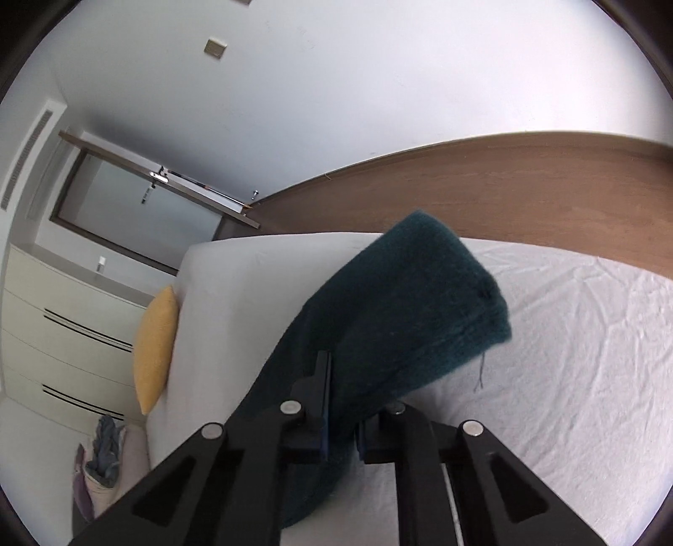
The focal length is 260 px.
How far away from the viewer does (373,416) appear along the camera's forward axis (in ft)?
0.261

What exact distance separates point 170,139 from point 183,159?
295mm

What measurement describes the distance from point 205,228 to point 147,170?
4.813ft

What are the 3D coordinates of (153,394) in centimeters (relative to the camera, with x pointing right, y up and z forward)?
(-55.9, -31.4, 59.1)

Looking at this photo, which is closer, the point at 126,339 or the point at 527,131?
the point at 527,131

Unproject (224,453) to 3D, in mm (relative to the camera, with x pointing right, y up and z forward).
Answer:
(-32, -45, 57)

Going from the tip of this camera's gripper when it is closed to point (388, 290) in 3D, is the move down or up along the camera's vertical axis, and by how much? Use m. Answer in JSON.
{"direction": "up", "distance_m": 0.037}

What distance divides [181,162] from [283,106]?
4.516 feet

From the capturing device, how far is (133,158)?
1697mm

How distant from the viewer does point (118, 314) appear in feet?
5.502

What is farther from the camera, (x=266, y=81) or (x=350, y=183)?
(x=350, y=183)

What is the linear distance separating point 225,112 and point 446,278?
171.4cm

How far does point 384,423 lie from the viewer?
0.076 metres

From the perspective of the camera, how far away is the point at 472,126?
0.857 metres

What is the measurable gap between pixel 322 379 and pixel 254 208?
10.099 ft

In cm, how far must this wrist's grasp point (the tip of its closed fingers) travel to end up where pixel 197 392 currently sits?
31.9

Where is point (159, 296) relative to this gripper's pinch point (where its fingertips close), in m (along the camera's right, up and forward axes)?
(-0.552, 0.021, 0.533)

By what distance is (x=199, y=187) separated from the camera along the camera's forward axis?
218.3 centimetres

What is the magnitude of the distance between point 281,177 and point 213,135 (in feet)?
2.061

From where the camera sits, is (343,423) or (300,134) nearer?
(343,423)

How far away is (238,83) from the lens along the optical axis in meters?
0.962

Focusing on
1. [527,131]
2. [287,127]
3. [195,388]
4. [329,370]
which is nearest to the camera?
[329,370]

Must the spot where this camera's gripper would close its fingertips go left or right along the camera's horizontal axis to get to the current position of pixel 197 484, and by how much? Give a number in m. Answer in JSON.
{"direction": "left", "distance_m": 0.034}

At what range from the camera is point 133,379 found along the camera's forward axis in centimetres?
168.8

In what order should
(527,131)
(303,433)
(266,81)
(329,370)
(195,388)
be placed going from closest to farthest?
(303,433) → (329,370) → (195,388) → (527,131) → (266,81)

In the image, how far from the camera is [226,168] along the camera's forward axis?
182.1cm

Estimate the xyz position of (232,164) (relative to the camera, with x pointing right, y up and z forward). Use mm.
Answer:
(-829, 1002, 1742)
